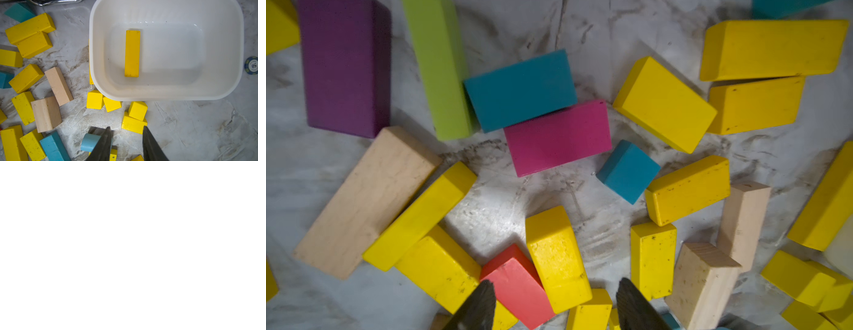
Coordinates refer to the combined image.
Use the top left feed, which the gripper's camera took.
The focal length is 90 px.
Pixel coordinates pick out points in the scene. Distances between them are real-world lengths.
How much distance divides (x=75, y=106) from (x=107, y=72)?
0.103 meters

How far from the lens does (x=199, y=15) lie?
0.177 meters

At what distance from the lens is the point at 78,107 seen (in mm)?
204

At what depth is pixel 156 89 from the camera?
0.205m

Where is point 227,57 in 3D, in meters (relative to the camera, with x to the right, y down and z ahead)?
(0.178, -0.038, 0.159)

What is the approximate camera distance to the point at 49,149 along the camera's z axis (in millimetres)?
192

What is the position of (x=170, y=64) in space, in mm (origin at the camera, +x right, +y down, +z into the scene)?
(97, -33, 204)

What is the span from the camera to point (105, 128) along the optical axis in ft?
0.680

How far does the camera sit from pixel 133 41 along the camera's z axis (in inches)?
7.27

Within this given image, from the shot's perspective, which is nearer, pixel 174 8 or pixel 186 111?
pixel 174 8

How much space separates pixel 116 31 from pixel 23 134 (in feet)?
0.993

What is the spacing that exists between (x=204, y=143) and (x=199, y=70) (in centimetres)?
16.2

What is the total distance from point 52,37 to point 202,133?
1.312 ft

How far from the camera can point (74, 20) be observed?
19.8 cm

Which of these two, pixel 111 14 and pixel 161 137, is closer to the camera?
pixel 111 14

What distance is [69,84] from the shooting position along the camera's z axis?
0.664ft
